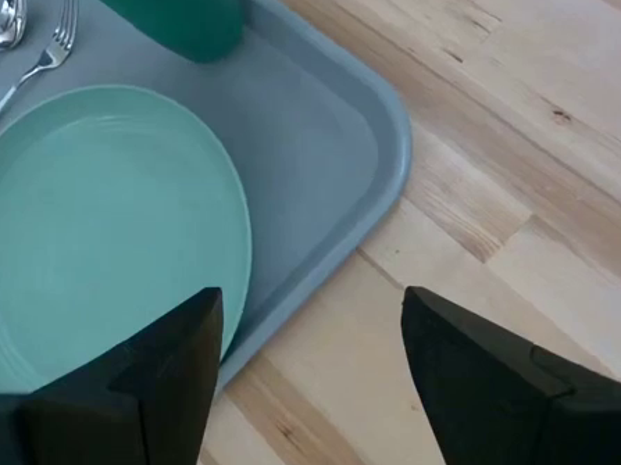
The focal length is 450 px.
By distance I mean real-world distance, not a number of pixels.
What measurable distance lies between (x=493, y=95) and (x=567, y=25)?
0.064 m

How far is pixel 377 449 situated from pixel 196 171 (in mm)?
223

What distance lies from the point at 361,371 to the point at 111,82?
0.964 feet

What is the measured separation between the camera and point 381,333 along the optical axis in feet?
0.954

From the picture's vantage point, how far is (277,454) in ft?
0.945

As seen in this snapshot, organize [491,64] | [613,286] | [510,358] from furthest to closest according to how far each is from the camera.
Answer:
[491,64] > [613,286] > [510,358]

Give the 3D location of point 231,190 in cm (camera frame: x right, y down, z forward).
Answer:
(-5.7, -2.9, 31.4)

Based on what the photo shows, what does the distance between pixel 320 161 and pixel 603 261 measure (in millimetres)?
182

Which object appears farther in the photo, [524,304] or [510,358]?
[524,304]

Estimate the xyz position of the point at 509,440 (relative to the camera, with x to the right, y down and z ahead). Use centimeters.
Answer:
(2.9, 3.0, 6.7)

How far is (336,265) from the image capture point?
0.278 meters

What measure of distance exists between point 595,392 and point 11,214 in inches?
15.78

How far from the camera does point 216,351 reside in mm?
96

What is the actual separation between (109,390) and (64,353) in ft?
1.021

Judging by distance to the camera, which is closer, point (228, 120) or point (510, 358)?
point (510, 358)

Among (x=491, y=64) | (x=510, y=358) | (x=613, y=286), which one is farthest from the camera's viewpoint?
(x=491, y=64)

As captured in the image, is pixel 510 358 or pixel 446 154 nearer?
pixel 510 358

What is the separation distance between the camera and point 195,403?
0.082 meters

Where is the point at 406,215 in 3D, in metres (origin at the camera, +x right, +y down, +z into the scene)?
(0.062, -0.011, 0.300)

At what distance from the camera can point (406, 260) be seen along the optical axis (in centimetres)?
29.6

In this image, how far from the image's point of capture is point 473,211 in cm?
29.5

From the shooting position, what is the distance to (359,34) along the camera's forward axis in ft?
1.073

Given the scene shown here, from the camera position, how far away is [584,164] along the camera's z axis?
0.949ft
